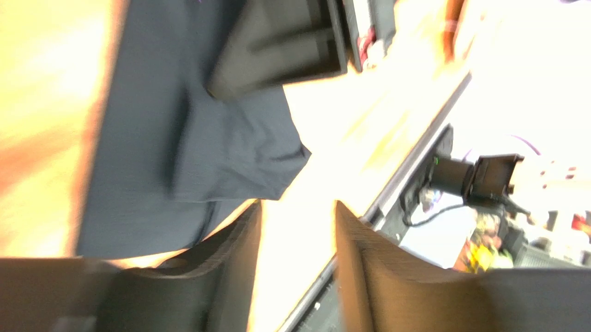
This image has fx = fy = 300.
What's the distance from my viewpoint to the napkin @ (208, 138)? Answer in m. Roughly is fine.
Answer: 0.19 m
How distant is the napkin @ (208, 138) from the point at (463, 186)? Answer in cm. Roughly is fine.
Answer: 42 cm
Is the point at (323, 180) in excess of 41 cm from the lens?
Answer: no
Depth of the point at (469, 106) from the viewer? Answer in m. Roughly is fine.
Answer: 0.63 m
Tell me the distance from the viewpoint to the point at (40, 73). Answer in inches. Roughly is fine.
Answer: 5 in
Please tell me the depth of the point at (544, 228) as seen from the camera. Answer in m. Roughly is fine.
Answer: 3.78 m
